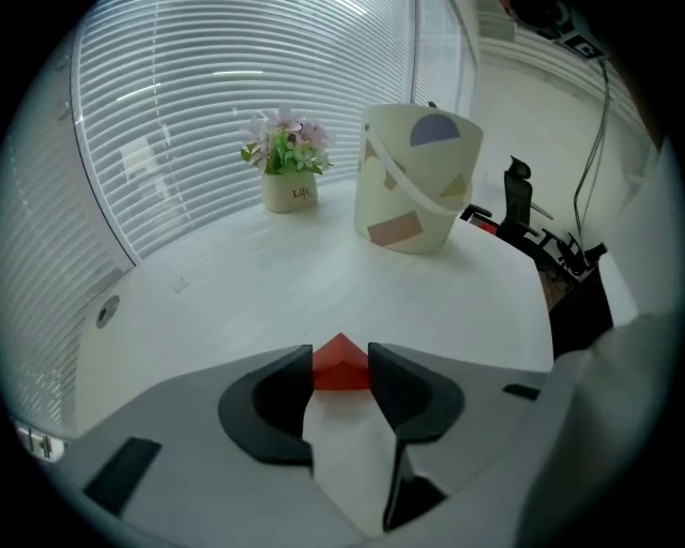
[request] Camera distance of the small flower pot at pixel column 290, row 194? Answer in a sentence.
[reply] From the lens, the small flower pot at pixel column 290, row 194 is about 30.1cm away.
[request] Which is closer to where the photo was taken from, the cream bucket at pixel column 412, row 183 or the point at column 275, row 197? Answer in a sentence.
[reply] Between the cream bucket at pixel column 412, row 183 and the point at column 275, row 197, the lens is nearest to the cream bucket at pixel column 412, row 183.
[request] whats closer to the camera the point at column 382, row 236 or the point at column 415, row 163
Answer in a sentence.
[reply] Of the point at column 382, row 236 and the point at column 415, row 163, the lower depth value goes to the point at column 415, row 163.
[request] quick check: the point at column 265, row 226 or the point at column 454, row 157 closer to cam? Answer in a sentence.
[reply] Looking at the point at column 265, row 226 and the point at column 454, row 157, what sits nearer the lens is the point at column 454, row 157.
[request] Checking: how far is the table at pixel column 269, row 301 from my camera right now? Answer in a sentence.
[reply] The table at pixel column 269, row 301 has a depth from the camera of 16.5cm.
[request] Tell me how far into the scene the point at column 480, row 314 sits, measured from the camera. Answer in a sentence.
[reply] Measured from the camera, the point at column 480, row 314 is 15.8cm away.
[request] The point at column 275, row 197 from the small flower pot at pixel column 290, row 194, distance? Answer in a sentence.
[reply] The small flower pot at pixel column 290, row 194 lies at a distance from the point at column 275, row 197 of about 3.2cm.
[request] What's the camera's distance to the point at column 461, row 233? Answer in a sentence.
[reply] The point at column 461, row 233 sits 30.0cm from the camera.
